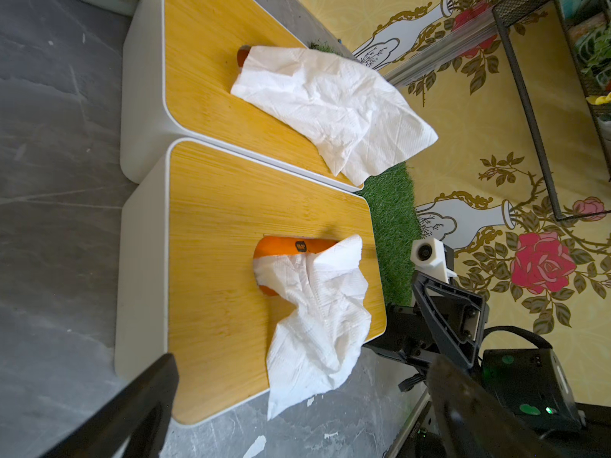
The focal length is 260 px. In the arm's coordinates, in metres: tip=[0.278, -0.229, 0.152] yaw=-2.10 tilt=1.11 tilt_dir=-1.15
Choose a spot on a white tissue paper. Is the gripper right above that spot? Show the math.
White tissue paper: at (318, 338)
Going straight down, the gripper lands at: (219, 357)
Gap right in the image ~ 0.053 m
Gap up in the image ~ 0.007 m
Image right, in the arm's axes = (cos(yaw), sin(yaw)) = (cos(-2.10), sin(-2.10)) = (-0.505, -0.863)
Image up, in the arm's axes = (-sin(yaw), cos(yaw)) = (0.863, -0.505)
Move = gap right * image right + gap up * image up = 0.053 * (-0.505, -0.863) + 0.007 * (0.863, -0.505) = (-0.021, -0.049) m
Target = tip + move = (0.278, -0.229) + (-0.021, -0.049) = (0.257, -0.278) m
Length of the move = sqrt((-0.021)**2 + (-0.049)**2) = 0.053 m
Lined up (within 0.02 m)? 0.053 >= 0.02, so no
